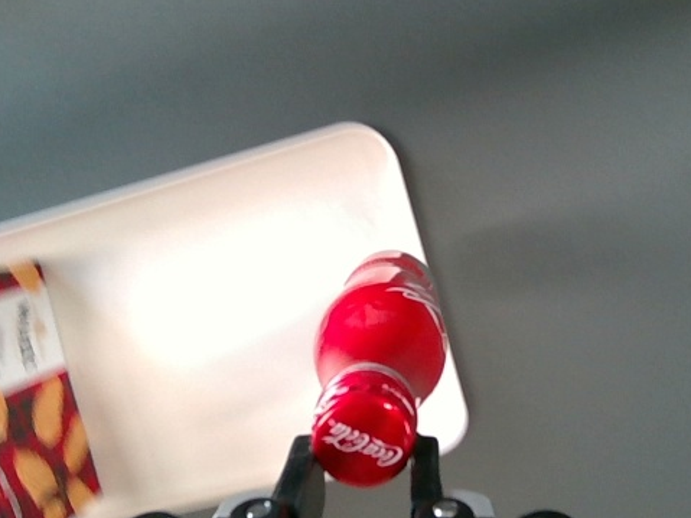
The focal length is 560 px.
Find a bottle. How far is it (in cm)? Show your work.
Position in the image: (381, 339)
Opposite edges: (315, 344), (432, 390)
Apparent size = sqrt((432 - 315)^2 + (390 - 344)^2) = 126 px
Actual size ≈ 4.1 cm
Depth = focal length * actual size / apparent size = 560 * 4.1 / 126 = 18.2 cm
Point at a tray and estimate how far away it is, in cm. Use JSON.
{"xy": [195, 276], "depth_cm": 43.3}
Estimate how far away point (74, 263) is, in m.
0.437
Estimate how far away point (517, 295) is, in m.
0.424
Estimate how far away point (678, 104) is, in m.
0.396
